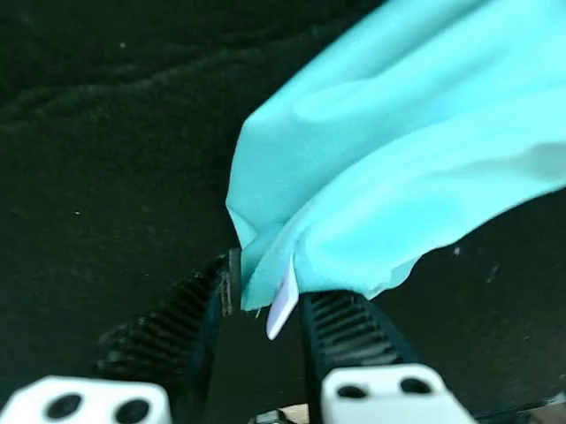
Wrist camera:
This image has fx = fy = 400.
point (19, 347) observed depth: 195 mm
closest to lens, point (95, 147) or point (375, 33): Point (375, 33)
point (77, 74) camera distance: 135 mm
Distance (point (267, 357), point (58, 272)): 109 mm
